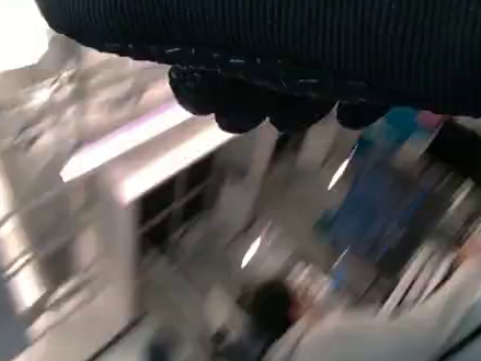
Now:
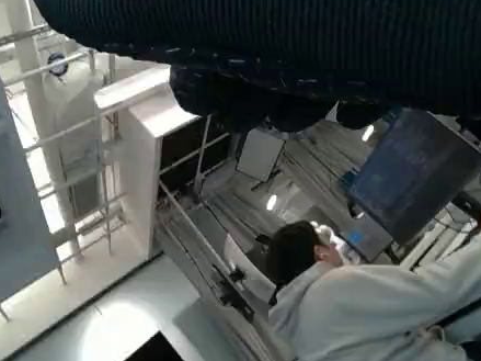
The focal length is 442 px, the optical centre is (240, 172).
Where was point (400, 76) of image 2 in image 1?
on the gripper
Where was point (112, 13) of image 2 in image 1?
on the gripper
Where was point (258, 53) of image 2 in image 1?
on the gripper
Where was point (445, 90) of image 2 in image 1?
on the gripper
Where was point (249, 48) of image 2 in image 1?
on the gripper
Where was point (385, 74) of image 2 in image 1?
on the gripper
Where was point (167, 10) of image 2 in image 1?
on the gripper
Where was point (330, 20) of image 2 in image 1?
on the gripper
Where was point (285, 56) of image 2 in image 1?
on the gripper
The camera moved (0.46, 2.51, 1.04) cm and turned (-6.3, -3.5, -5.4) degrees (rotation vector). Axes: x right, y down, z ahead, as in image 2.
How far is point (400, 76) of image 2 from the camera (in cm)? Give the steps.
Same point in image 1: it moves with the camera, so can't triangulate
Depth ≈ 6.5 cm
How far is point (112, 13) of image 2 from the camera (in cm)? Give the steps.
Same point in image 1: it moves with the camera, so can't triangulate
Depth ≈ 8.2 cm
